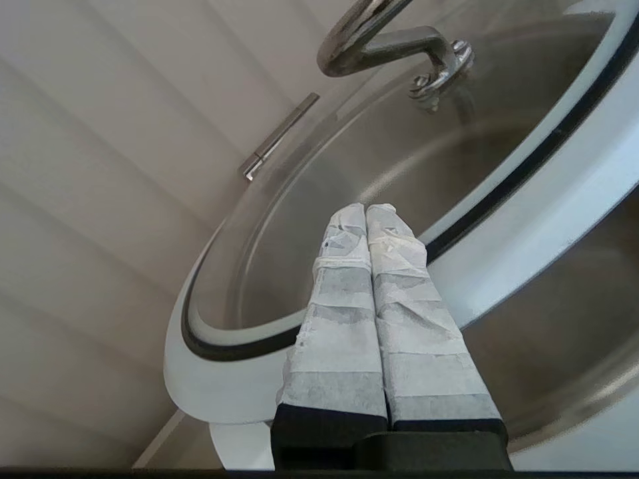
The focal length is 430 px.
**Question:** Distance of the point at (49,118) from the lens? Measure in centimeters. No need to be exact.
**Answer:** I'd say 34 centimeters.

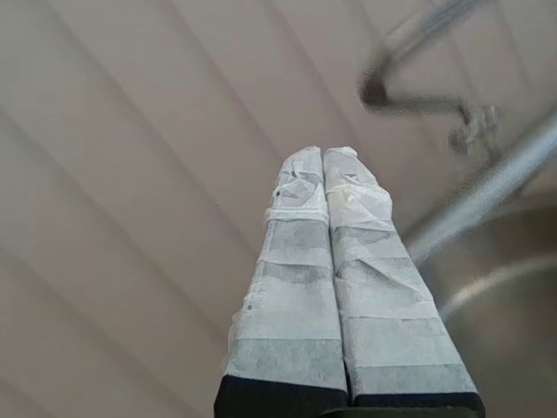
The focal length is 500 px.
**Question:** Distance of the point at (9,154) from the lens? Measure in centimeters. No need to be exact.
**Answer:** I'd say 36 centimeters.

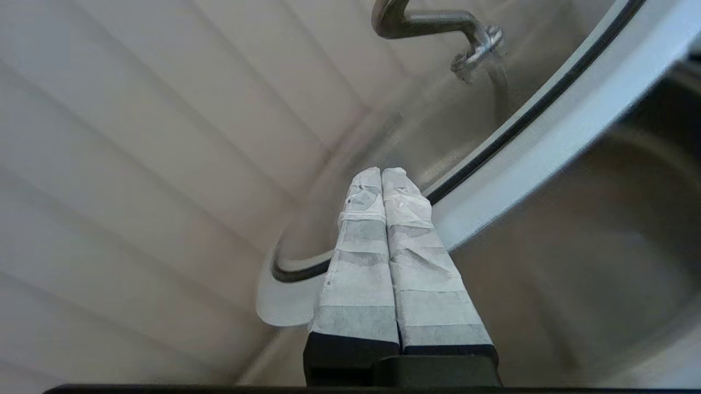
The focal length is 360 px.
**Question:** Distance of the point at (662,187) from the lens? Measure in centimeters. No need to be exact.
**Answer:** I'd say 27 centimeters.

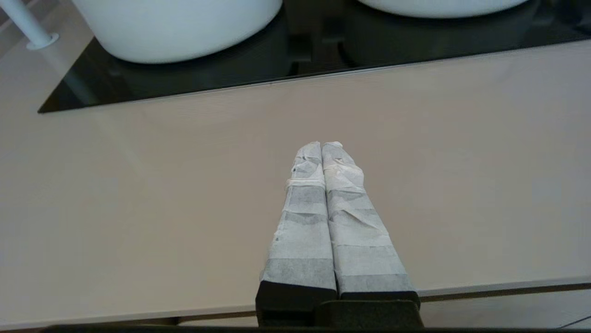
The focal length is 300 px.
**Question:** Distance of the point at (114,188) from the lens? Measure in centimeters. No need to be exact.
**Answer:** I'd say 30 centimeters.

